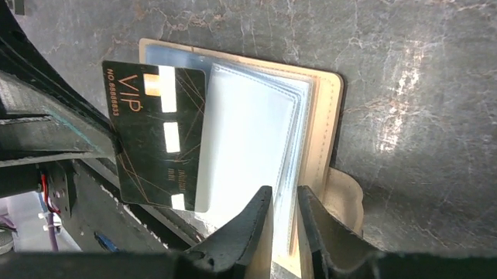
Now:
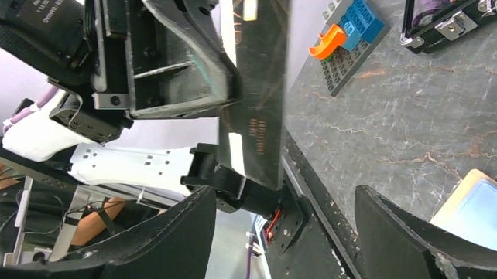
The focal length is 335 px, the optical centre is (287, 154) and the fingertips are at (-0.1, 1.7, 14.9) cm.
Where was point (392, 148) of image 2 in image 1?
[89, 48]
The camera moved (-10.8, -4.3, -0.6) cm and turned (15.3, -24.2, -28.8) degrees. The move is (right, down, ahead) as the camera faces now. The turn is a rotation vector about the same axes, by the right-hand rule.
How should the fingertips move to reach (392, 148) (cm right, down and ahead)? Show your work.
Match in image 1: (89, 48)
Lens distortion: small
Corrected for the turn = (89, 48) rotated by (-15.3, 24.2, 28.8) degrees = (292, 109)
Shift in x = 292 - 392 = -100 px
Pixels from centre = 292 - 287 = 5 px
Depth = (focal length * move right - pixels from centre * move ahead) / shift = (335 * (-10.8) - 5 * (-0.6)) / (-100) = (-3618 - (-3)) / (-100) = -3615 / (-100) = 36.1 cm
Right of the camera = (x - centre x) * depth / focal length = (392 - 287) * 36.1 / 335 = 11.3 cm
Down from the camera = (y - centre y) * depth / focal length = (148 - 154) * 36.1 / 335 = -0.6 cm
Offset = (right, down, depth) - fingertips = (11.3, -0.6, 36.1) - (-0.1, 1.7, 14.9) = (11.4, -2.3, 21.2) cm
Between the fingers? no
